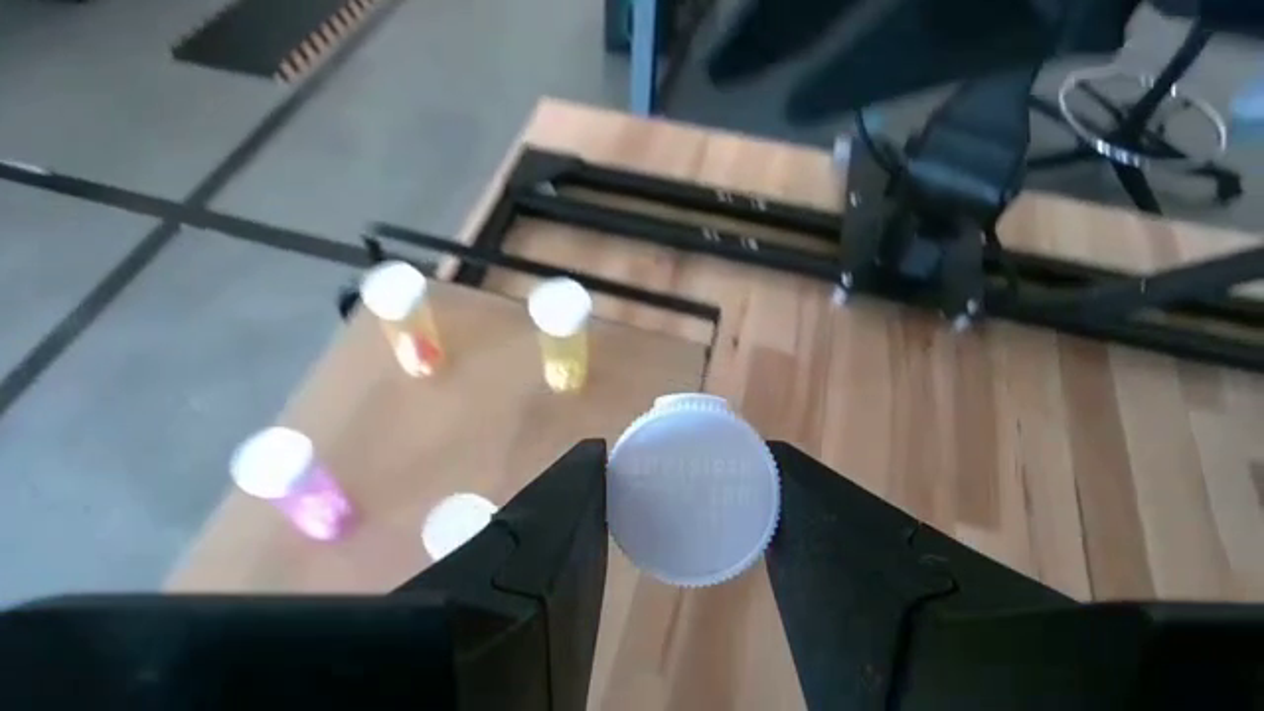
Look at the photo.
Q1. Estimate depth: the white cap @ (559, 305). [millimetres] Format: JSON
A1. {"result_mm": 290}

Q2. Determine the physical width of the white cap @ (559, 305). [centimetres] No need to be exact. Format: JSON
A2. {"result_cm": 3}

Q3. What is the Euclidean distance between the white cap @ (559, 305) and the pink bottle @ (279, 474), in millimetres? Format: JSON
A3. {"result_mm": 132}

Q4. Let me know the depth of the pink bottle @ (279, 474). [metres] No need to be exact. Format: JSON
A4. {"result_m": 0.24}

